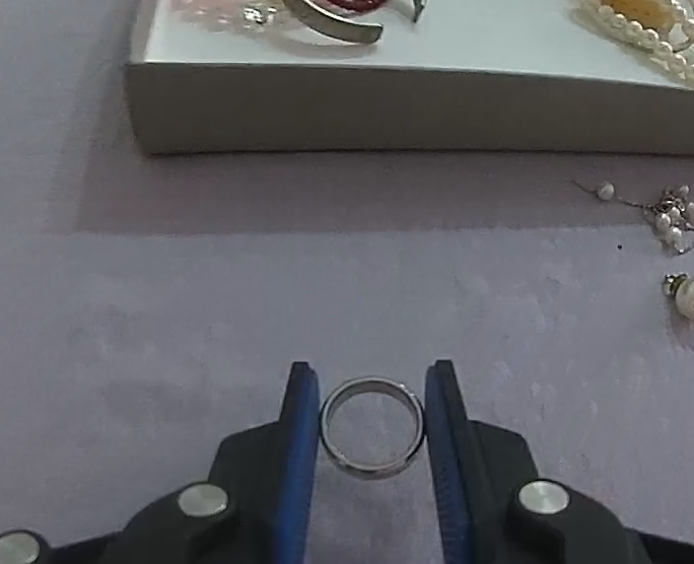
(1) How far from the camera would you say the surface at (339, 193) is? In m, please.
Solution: 0.189 m.
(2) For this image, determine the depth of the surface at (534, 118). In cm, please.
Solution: 19.4 cm.
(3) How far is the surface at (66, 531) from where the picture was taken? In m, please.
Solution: 0.120 m.
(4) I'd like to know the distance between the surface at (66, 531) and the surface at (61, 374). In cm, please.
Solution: 4.0 cm.
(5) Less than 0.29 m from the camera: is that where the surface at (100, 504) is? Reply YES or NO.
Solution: YES.
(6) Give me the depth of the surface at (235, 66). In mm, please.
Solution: 167 mm.
